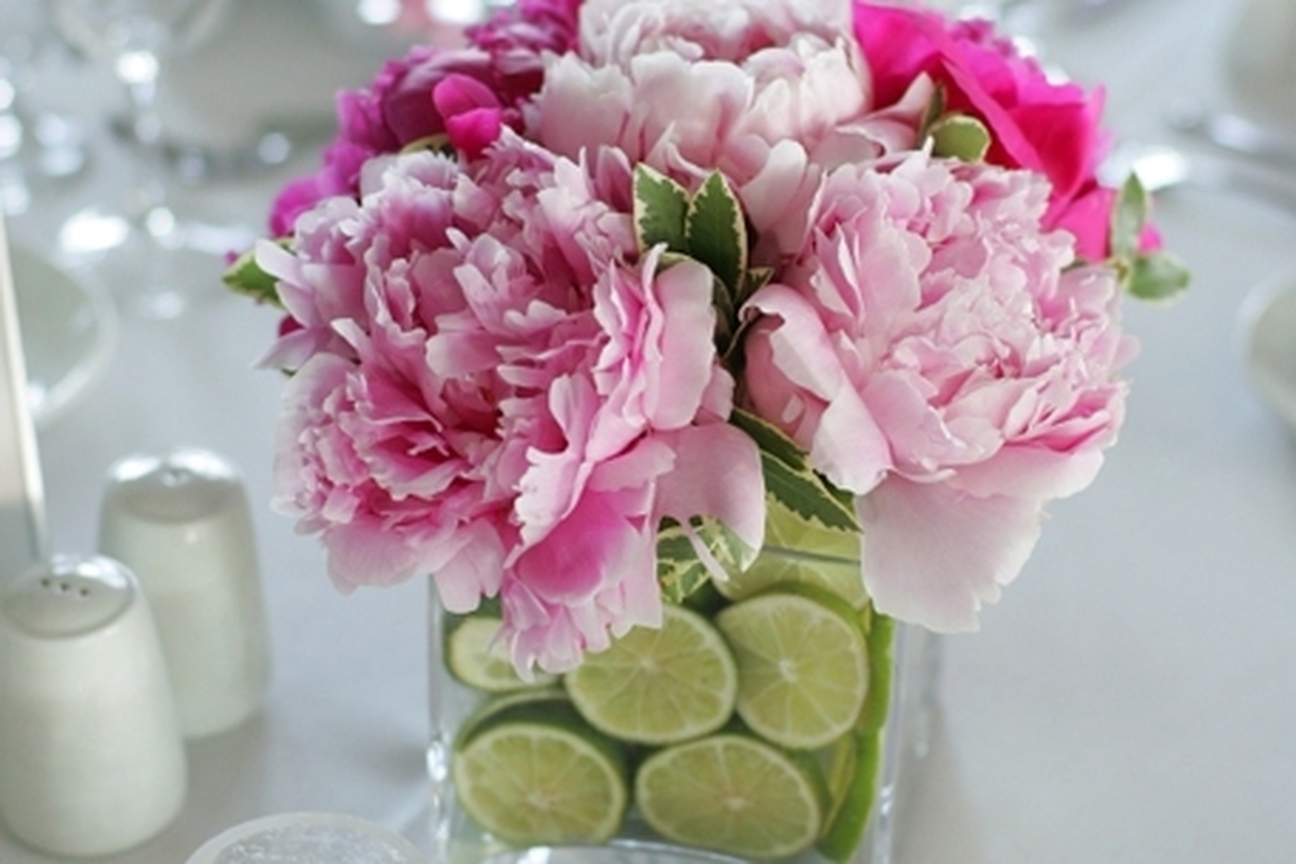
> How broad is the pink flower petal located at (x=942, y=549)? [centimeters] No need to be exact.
4
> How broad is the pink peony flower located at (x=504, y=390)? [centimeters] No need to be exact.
13
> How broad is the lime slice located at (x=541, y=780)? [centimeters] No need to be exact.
5
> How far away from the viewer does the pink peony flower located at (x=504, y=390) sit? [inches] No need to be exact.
26
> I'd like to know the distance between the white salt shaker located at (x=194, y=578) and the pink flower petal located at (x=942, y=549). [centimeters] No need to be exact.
26
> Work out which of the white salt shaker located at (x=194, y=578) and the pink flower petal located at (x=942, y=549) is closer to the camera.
pink flower petal
